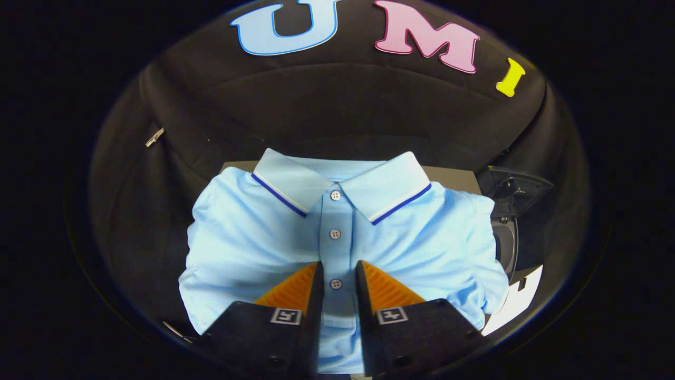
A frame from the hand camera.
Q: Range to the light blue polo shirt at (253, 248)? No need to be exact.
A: Maybe 16 cm.
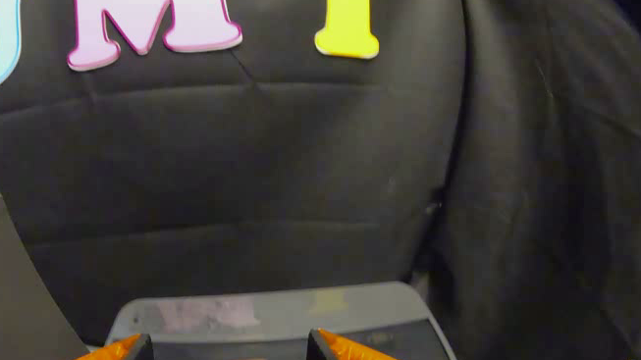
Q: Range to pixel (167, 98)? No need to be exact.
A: Maybe 72 cm.
